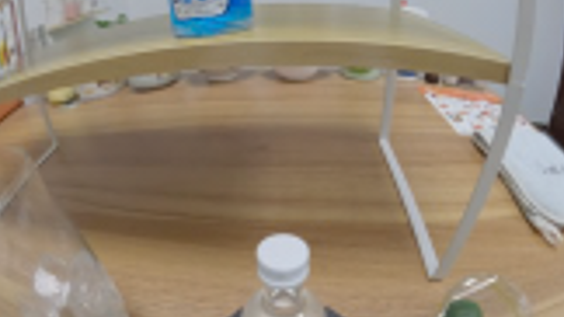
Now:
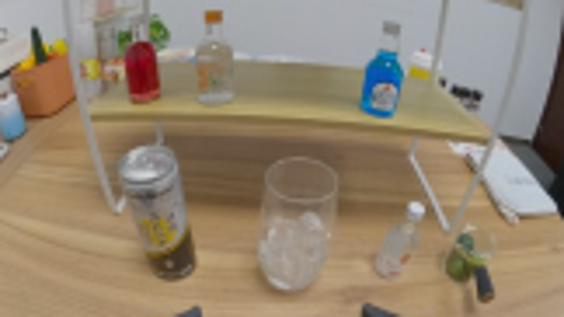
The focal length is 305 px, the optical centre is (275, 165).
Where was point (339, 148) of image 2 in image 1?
[268, 135]
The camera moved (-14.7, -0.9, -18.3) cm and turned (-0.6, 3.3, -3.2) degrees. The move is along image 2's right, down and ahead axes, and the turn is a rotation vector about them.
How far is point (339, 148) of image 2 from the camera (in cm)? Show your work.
Same point in image 1: (268, 135)
Lens distortion: small
Corrected for the turn = (268, 135) rotated by (0.6, -3.3, 3.2) degrees = (252, 131)
Parallax in x = 252 - 339 = -87 px
Pixels from centre = 252 - 275 = -23 px
Depth = (focal length · move right - pixels from centre · move ahead) / parallax = (305 · (-14.7) - (-23) · (-18.3)) / (-87) = (-4483.5 - 420.9) / (-87) = -4904.4 / (-87) = 56.4 cm
